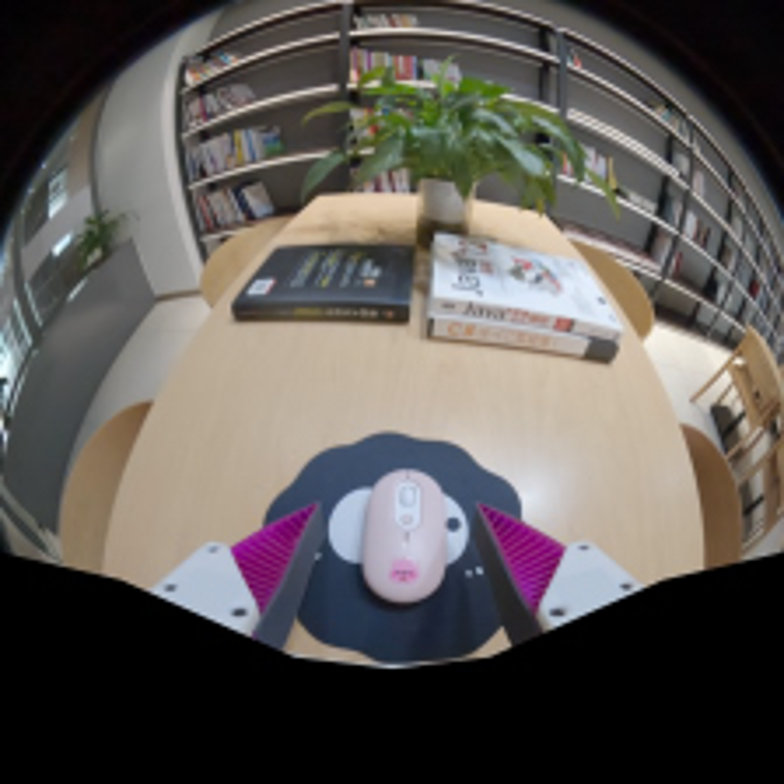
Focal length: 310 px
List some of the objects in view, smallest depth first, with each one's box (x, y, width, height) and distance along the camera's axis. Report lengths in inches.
black mouse pad: [266, 434, 256, 231]; 7.1 in
pink computer mouse: [364, 469, 84, 133]; 8.0 in
white book: [427, 315, 193, 49]; 13.8 in
white book: [430, 231, 193, 109]; 14.3 in
black book: [231, 245, 185, 77]; 15.6 in
wooden chair: [570, 242, 84, 98]; 21.2 in
wooden chair: [200, 217, 94, 91]; 26.8 in
white book: [242, 182, 31, 35]; 61.5 in

